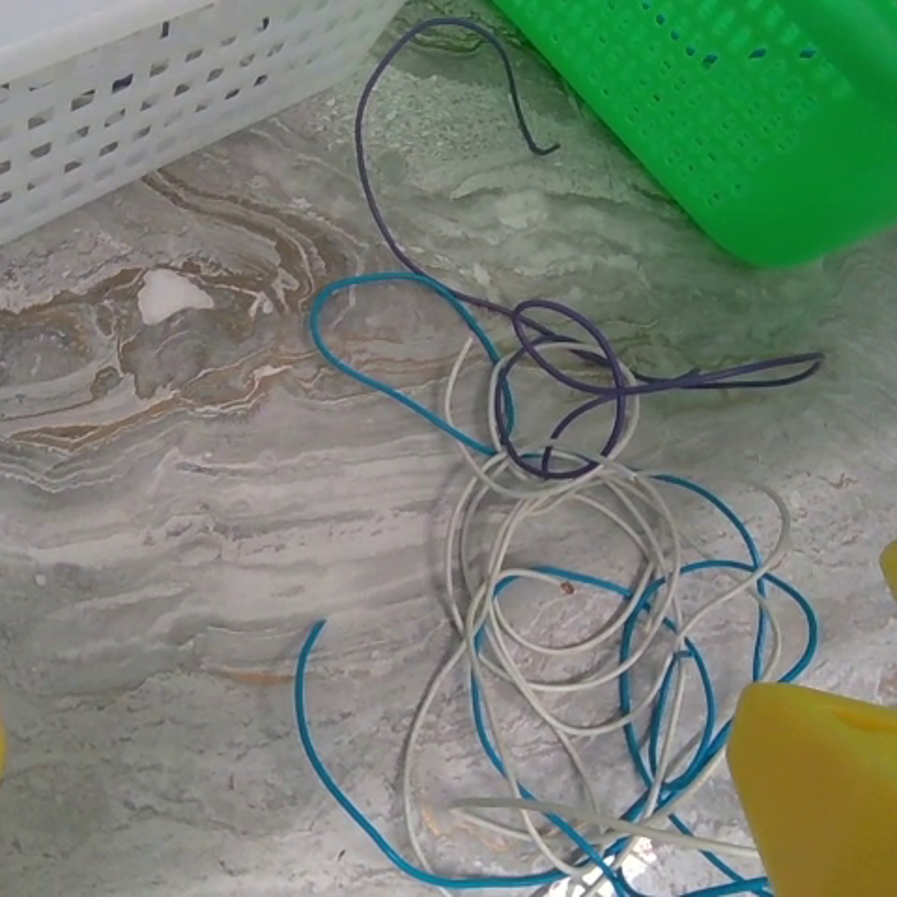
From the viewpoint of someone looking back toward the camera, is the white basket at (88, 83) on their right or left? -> right
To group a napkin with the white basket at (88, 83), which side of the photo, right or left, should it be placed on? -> left
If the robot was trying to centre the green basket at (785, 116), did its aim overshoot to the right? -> no
